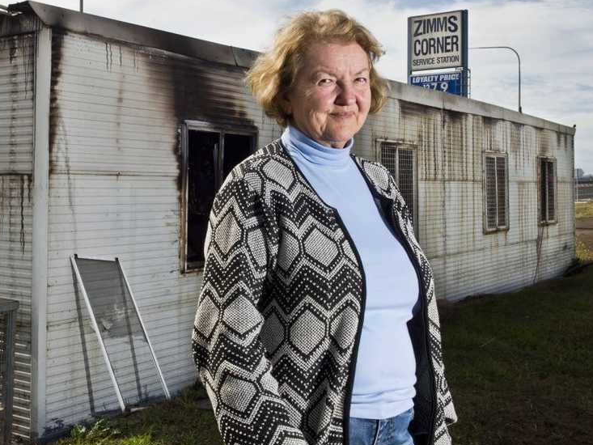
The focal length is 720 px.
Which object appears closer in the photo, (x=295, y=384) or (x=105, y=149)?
(x=295, y=384)

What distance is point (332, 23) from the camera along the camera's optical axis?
2121 millimetres

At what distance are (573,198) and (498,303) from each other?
21.0ft

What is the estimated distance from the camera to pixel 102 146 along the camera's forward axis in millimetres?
5349

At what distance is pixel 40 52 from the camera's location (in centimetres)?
479

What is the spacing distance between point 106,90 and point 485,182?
27.3 ft

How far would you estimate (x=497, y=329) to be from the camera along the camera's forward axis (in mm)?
9268

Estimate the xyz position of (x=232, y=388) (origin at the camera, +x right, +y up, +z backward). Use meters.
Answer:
(-0.15, -0.39, -1.72)

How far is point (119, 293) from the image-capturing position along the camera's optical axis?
5.50 metres

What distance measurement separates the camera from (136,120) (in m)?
5.63

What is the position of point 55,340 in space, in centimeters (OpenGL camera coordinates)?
(-170, -83, -496)

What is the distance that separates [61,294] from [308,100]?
3.49 m

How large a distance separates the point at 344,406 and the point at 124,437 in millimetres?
3494

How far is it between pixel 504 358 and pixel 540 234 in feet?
24.2

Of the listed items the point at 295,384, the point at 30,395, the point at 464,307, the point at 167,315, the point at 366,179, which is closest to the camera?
the point at 295,384

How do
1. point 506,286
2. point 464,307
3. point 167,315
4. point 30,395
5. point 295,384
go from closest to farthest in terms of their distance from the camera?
1. point 295,384
2. point 30,395
3. point 167,315
4. point 464,307
5. point 506,286

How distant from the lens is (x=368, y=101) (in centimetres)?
218

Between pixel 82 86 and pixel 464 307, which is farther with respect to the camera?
pixel 464 307

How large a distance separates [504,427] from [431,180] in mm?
5310

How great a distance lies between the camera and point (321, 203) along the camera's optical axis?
1971 mm

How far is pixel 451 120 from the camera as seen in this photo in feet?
36.6

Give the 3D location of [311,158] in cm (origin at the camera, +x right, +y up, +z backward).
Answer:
(4, 18, -208)

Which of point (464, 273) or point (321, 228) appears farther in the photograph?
point (464, 273)
